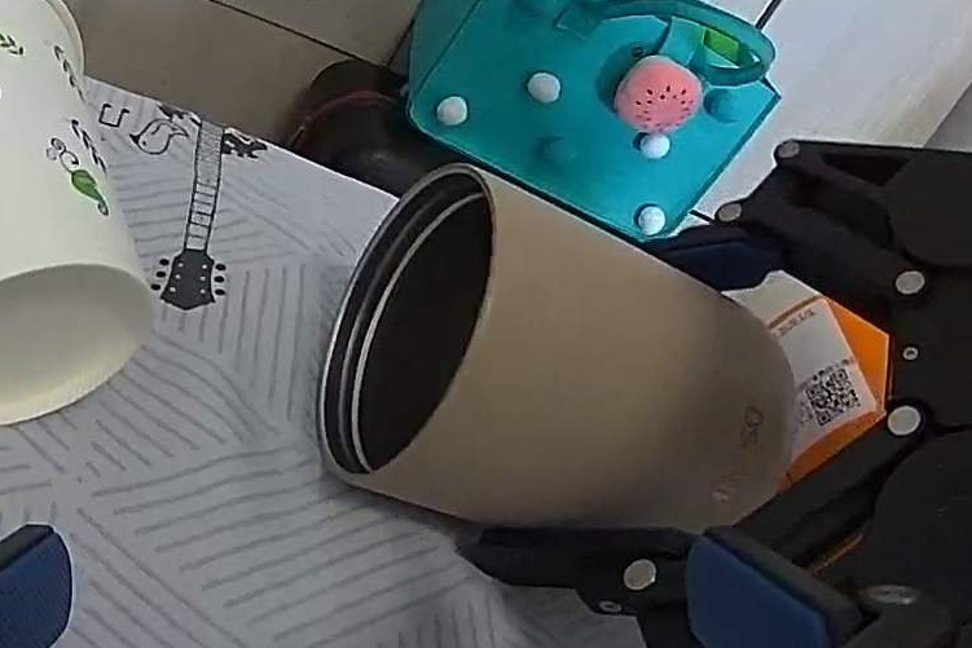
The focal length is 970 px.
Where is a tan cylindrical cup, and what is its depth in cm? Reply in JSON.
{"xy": [519, 366], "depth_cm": 18.9}
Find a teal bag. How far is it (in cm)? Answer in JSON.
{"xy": [526, 39], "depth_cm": 75.5}
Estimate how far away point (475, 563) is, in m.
0.224
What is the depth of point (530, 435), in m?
0.195
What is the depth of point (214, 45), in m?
0.919
